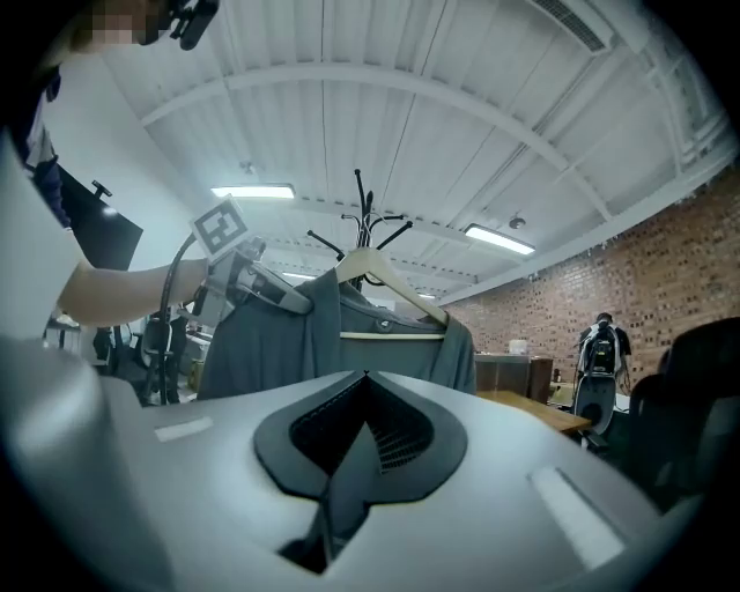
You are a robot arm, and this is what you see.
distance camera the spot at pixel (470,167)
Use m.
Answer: Somewhere near 1.445 meters.
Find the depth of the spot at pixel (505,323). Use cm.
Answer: Approximately 284.3 centimeters.
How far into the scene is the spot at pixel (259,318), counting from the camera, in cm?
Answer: Around 21.3 centimeters.
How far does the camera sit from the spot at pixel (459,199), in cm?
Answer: About 190.9 centimeters.
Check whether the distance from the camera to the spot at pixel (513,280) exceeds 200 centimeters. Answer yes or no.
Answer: yes
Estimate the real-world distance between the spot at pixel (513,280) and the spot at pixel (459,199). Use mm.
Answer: Around 2068 millimeters, point to point.
